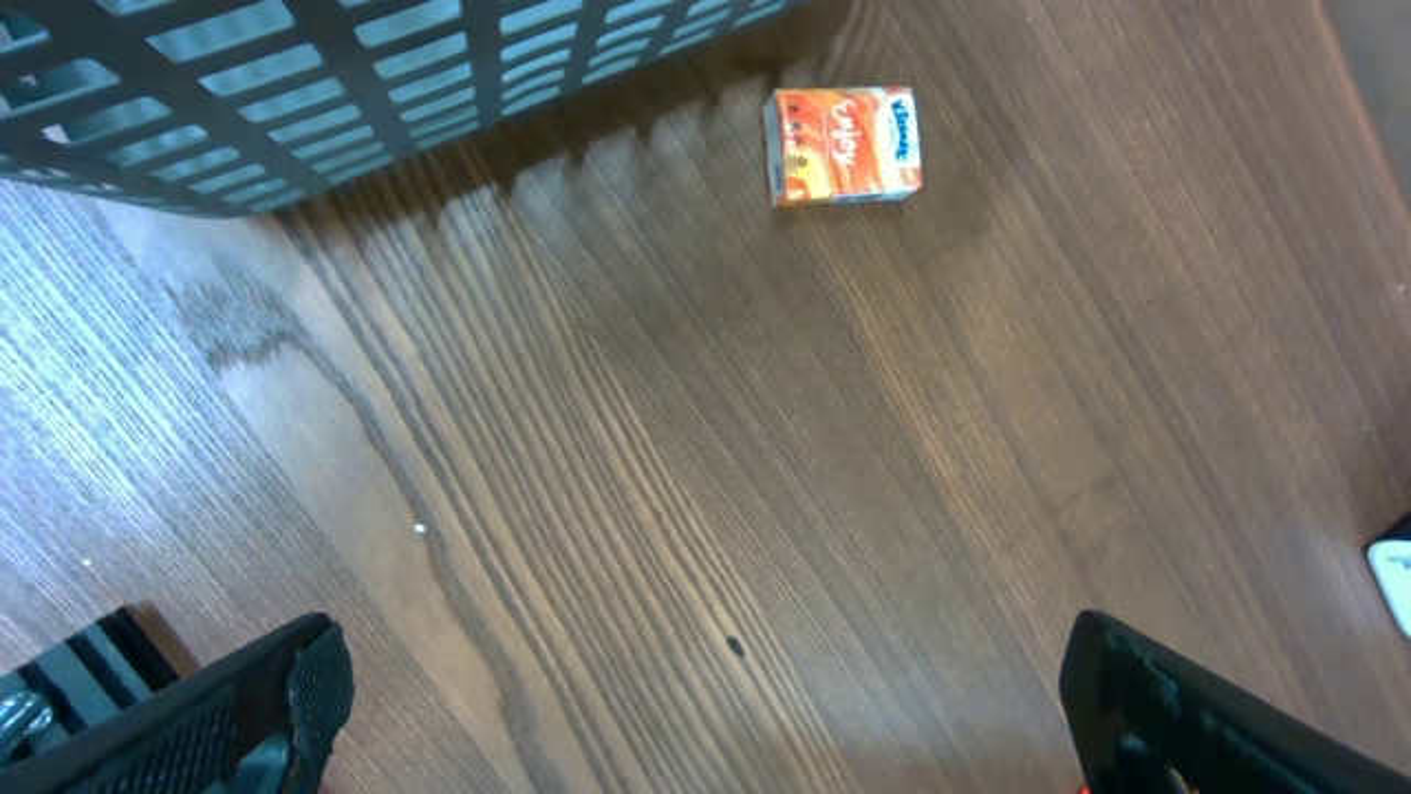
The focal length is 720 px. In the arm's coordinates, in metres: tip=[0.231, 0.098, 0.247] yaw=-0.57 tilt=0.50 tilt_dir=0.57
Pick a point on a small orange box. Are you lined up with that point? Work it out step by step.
Small orange box: pixel (841, 131)
Going straight down, the gripper lands at: (584, 466)
Gap right in the image: about 0.118 m
Gap up in the image: about 0.164 m
Image right, in the arm's axes = (cos(yaw), sin(yaw)) = (cos(-0.57), sin(-0.57)) = (0.842, -0.540)
Image up, in the arm's axes = (-sin(yaw), cos(yaw)) = (0.540, 0.842)
Move = gap right * image right + gap up * image up = 0.118 * (0.842, -0.540) + 0.164 * (0.540, 0.842) = (0.188, 0.074) m
Target = tip + move = (0.231, 0.098) + (0.188, 0.074) = (0.419, 0.172) m
Length of the move = sqrt(0.188^2 + 0.074^2) = 0.202 m
Lined up (within 0.02 m)? 0.202 >= 0.02, so no
